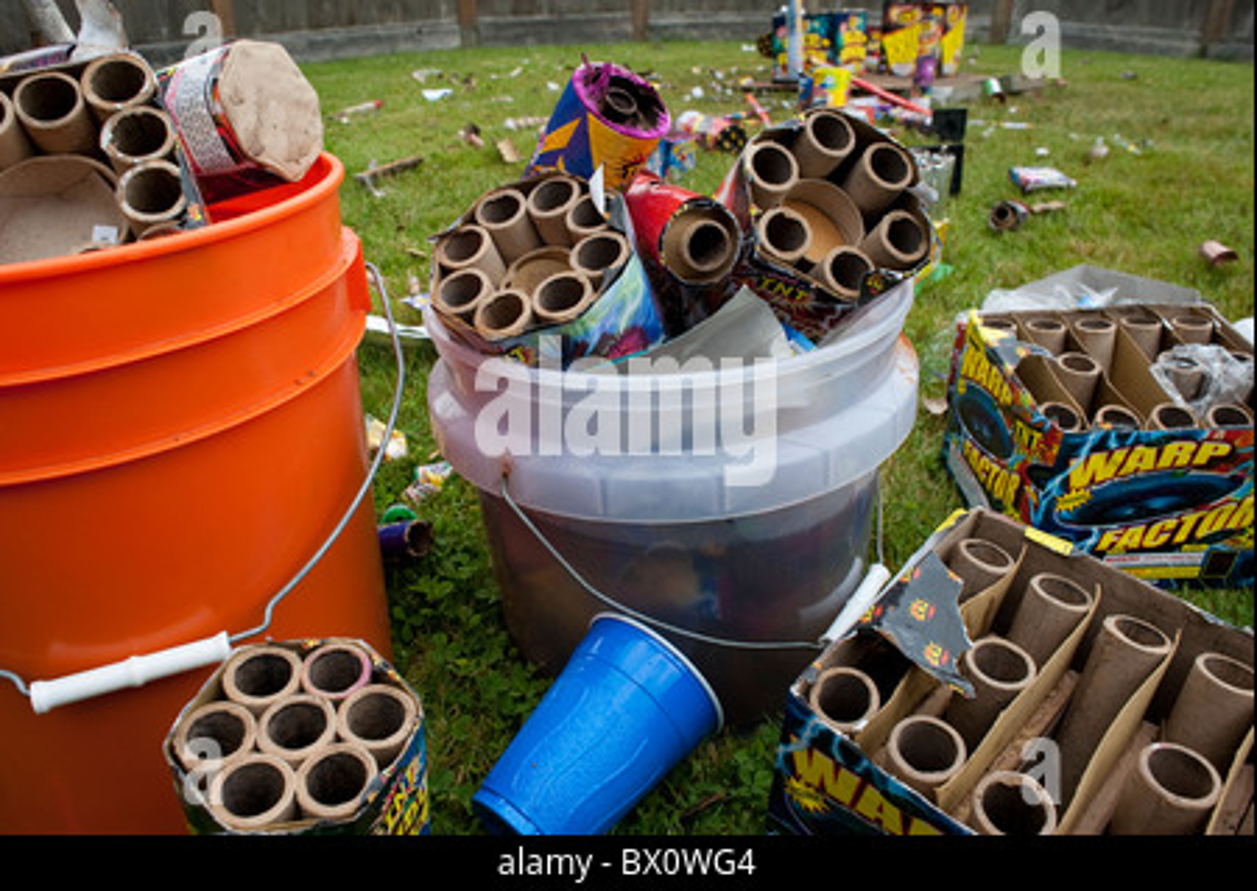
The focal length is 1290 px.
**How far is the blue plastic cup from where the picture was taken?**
The estimated depth of the blue plastic cup from the camera is 61.9 centimeters.

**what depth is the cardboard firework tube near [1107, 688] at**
The cardboard firework tube near [1107, 688] sits 58.7 centimeters from the camera.

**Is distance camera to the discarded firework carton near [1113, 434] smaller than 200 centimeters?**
Yes.

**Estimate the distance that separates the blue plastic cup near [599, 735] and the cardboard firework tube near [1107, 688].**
The Euclidean distance from the blue plastic cup near [599, 735] to the cardboard firework tube near [1107, 688] measures 23.6 centimeters.

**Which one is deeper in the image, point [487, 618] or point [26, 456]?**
Of the pair point [26, 456] and point [487, 618], the one farther out is point [487, 618].

